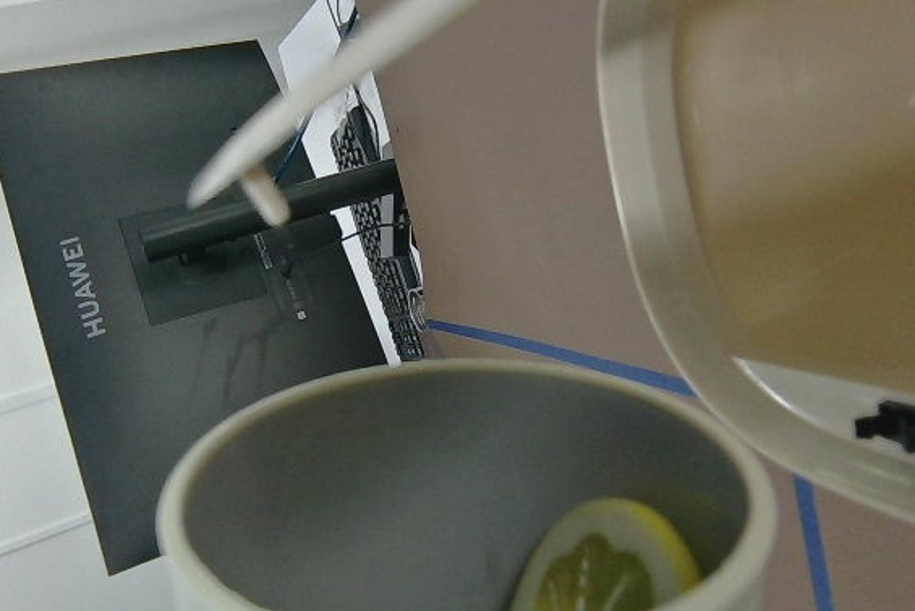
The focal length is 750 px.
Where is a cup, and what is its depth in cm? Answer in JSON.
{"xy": [352, 525], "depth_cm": 15.1}
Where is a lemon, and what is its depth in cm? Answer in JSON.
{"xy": [611, 561], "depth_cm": 12.5}
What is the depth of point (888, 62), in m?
0.19
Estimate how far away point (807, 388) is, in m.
0.15
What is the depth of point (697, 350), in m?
0.18
